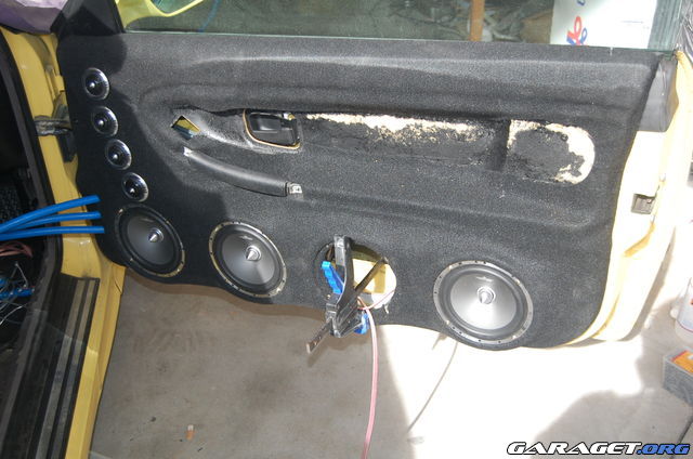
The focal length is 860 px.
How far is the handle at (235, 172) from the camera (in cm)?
146.9
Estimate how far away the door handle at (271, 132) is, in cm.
142.3
